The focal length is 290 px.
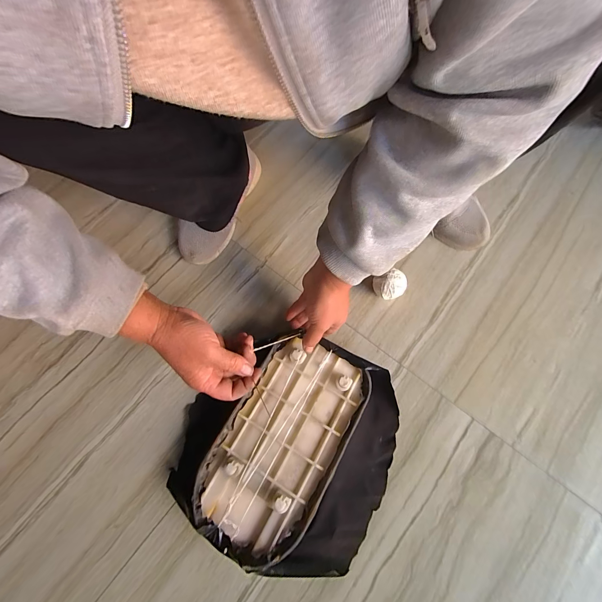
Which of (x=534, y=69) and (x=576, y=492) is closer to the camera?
(x=534, y=69)

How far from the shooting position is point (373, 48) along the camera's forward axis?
0.524 feet

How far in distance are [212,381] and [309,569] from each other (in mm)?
267

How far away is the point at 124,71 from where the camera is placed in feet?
0.443

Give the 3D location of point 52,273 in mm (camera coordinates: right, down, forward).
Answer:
(-209, -23, 246)

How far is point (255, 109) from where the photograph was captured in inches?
7.37

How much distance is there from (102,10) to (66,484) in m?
0.552

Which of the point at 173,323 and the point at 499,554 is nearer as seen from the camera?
the point at 173,323

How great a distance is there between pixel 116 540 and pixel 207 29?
57.2 cm

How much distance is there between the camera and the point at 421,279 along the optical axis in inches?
19.63

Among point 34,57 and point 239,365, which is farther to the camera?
point 239,365

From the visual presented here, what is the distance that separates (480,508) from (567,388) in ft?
0.721

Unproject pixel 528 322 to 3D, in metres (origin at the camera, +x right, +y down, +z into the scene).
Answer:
(0.362, 0.035, 0.466)

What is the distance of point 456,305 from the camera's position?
48.2cm

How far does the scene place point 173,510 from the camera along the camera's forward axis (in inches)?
16.00

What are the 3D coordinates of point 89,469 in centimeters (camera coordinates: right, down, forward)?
(-30.8, 24.5, 42.6)

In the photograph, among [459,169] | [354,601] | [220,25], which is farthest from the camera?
[354,601]

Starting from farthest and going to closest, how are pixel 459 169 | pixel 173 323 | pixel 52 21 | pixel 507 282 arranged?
1. pixel 507 282
2. pixel 173 323
3. pixel 459 169
4. pixel 52 21

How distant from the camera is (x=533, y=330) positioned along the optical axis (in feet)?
1.514

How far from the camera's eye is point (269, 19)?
0.146 metres

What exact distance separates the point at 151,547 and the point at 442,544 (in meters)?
0.390

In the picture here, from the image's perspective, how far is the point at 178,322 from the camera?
1.010ft

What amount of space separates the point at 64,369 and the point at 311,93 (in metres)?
0.544
